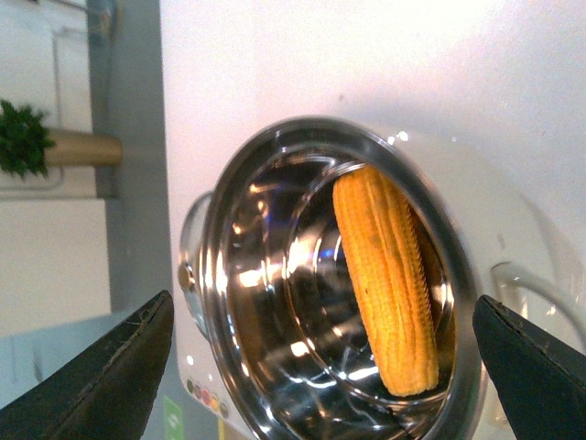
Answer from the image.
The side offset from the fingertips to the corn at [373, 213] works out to 1.8 inches to the right.
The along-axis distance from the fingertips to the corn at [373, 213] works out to 5.6 inches.
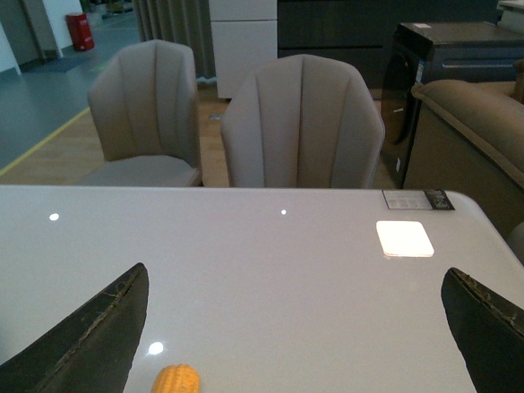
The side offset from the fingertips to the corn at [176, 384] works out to 4.0 inches to the left.
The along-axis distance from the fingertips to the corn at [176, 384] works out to 5.9 inches.
